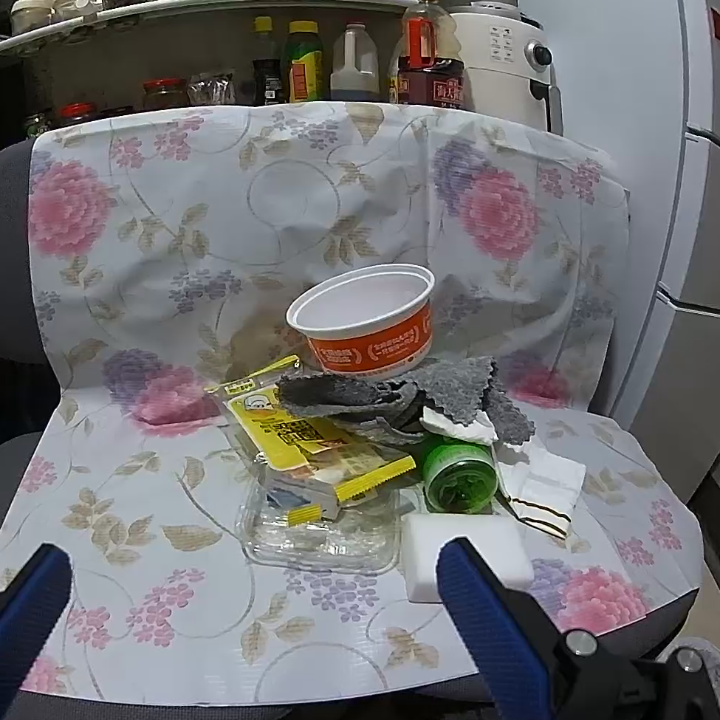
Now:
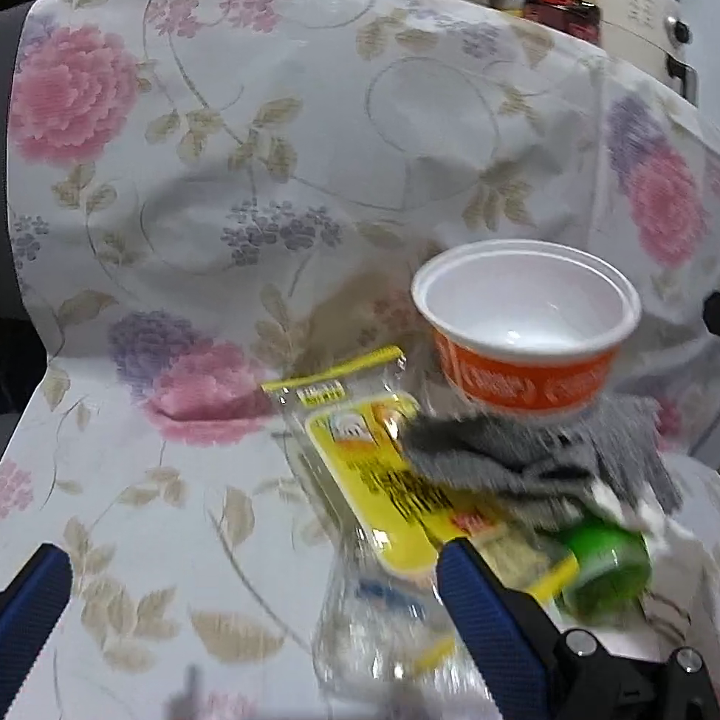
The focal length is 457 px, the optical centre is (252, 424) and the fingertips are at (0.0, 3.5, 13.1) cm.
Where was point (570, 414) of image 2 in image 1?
[399, 369]
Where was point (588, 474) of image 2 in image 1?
[413, 403]
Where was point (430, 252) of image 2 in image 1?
[305, 288]
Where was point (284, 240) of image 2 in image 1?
[207, 293]
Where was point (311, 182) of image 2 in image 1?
[218, 255]
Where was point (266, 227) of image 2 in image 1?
[195, 286]
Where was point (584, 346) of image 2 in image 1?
[388, 317]
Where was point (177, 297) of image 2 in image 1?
[146, 339]
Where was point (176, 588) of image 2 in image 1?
[153, 515]
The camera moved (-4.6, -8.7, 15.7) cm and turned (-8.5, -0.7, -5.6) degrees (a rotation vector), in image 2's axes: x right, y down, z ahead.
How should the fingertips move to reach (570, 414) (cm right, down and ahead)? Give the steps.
Same point in image 1: (399, 369)
Lens distortion: too large to triangulate
Depth by eye ≈ 21.6 cm
Right of the camera ≈ 18.2 cm
Down from the camera ≈ -0.6 cm
From the fingertips = (right, down, depth) - fingertips = (18.2, -0.6, 21.6) - (0.0, 3.5, 13.1) = (18.2, -4.1, 8.5) cm
Between the fingers? no
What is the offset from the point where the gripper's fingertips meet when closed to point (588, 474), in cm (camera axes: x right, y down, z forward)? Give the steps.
Same point in image 1: (413, 403)
Lens distortion: too large to triangulate
Depth by eye ≈ 20.6 cm
Right of the camera ≈ 18.9 cm
Down from the camera ≈ 2.8 cm
From the fingertips = (right, down, depth) - fingertips = (18.9, 2.8, 20.6) - (0.0, 3.5, 13.1) = (18.9, -0.7, 7.5) cm
Between the fingers? no
